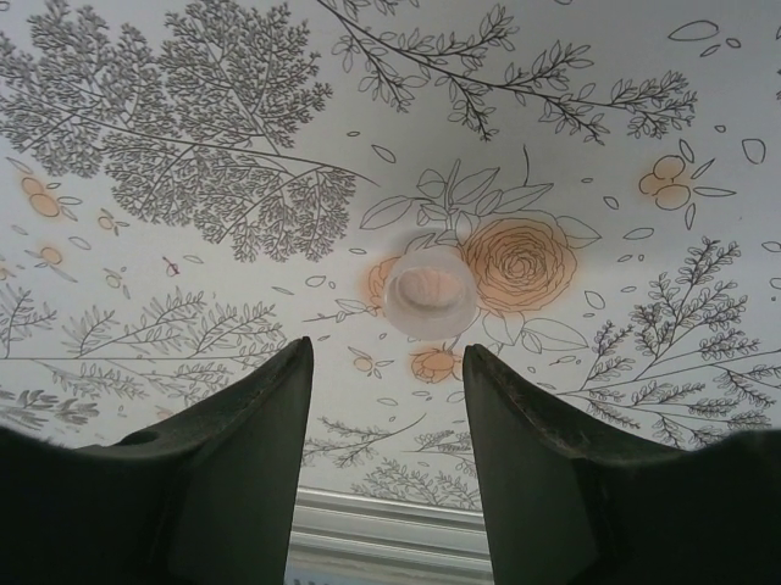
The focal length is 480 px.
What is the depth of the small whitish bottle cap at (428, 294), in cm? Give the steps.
Physical span ≈ 3.3 cm
Edges: (383, 294), (475, 294)
Apparent span = 475 − 383 = 92 px
Depth = focal length × physical span / apparent span = 480 × 3.3 / 92 = 17.2 cm
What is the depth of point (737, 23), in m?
0.119
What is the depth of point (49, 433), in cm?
27.3
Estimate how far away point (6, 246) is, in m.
0.198
